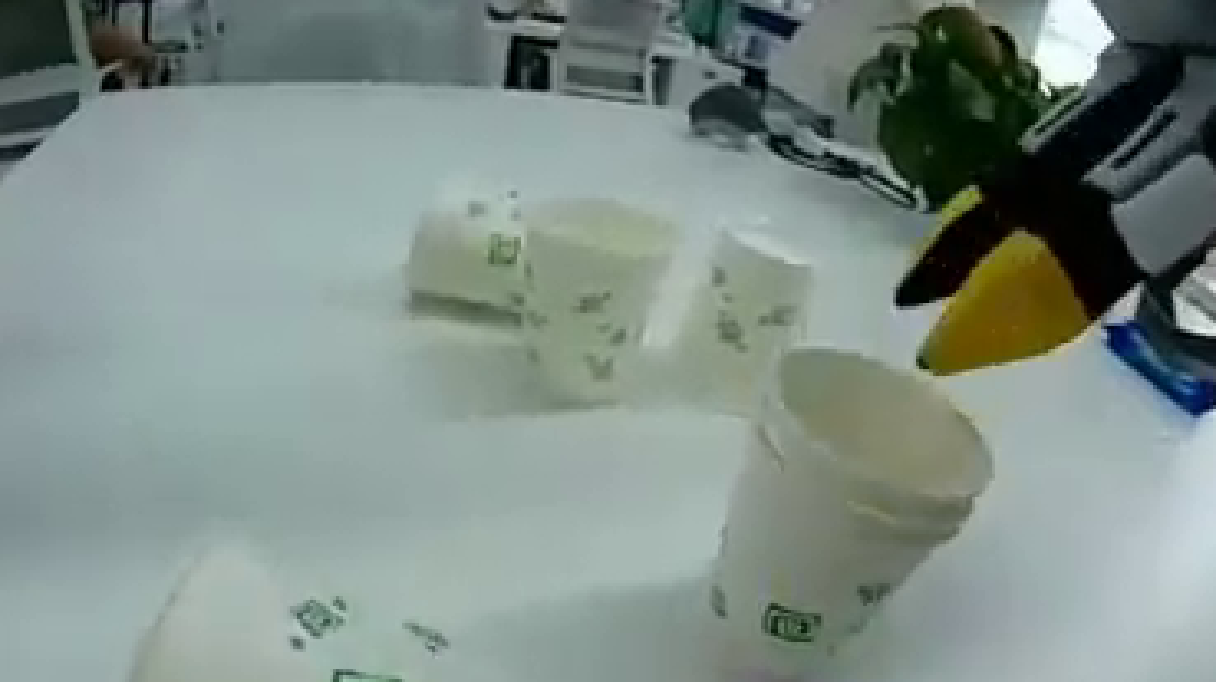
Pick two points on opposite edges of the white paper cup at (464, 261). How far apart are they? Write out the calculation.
Physical size ≈ 6.2 cm
Endpoints: (464, 189), (464, 301)
Apparent size = 301 - 189 = 112 px
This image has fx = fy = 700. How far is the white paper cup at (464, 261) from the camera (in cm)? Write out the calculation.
Depth = focal length × physical size / apparent size = 700 × 6.2 / 112 = 38.8 cm
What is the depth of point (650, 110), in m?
1.164
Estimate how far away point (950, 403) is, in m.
0.191
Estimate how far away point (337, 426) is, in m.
0.296
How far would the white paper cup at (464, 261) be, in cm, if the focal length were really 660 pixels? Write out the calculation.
Depth = focal length × physical size / apparent size = 660 × 6.2 / 112 = 36.5 cm
